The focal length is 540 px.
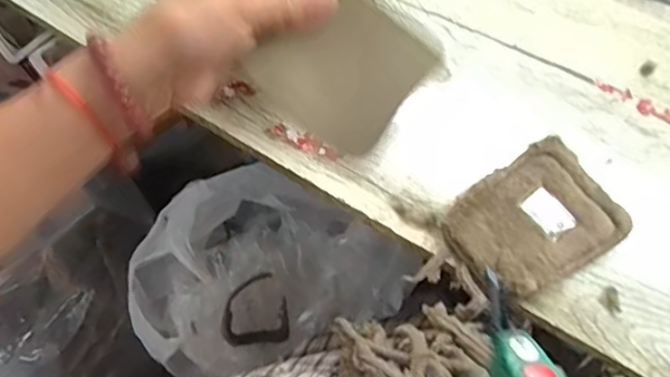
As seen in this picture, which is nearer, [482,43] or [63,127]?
[63,127]

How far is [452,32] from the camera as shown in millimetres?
508

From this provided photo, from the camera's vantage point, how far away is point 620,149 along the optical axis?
0.460 m

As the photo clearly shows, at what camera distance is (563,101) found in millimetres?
481

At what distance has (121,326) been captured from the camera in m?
0.724

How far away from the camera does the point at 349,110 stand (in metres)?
0.316

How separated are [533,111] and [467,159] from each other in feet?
0.259

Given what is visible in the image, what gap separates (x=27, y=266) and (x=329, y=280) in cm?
38.9

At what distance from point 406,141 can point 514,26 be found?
171mm

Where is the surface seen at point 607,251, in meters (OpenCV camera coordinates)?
(0.204, 0.047, 0.418)

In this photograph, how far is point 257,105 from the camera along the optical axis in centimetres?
46.8

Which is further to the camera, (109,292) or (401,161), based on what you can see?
(109,292)

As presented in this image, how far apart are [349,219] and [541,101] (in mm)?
362

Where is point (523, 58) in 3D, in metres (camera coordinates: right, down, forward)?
(0.170, -0.118, 0.501)

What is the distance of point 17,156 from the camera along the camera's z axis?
261 mm

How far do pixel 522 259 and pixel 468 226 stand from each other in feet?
0.146

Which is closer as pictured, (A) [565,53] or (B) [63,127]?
(B) [63,127]

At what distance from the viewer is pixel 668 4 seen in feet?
1.757

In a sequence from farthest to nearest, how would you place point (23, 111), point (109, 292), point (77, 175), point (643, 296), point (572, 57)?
point (109, 292)
point (572, 57)
point (643, 296)
point (77, 175)
point (23, 111)

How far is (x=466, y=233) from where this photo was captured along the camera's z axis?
409 millimetres

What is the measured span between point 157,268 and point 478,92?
0.508 metres

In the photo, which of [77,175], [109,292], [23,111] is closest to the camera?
[23,111]

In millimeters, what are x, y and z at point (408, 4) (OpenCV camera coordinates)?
(70, -175, 520)
